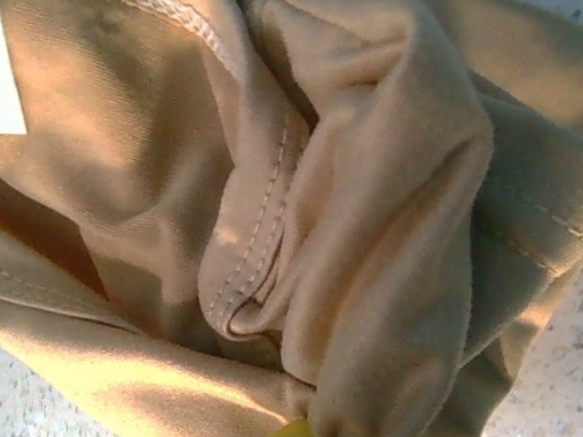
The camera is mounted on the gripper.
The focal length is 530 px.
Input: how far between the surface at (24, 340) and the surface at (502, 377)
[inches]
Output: Approximately 4.5 inches.
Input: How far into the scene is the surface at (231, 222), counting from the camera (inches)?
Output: Approximately 3.7 inches.
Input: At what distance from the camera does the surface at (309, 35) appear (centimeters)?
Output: That's 8.4 centimeters.
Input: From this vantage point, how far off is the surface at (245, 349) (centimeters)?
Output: Somewhere near 10.3 centimeters.
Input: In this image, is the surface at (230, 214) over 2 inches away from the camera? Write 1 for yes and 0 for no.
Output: 1
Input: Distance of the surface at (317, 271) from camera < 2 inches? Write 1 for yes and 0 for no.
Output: 0
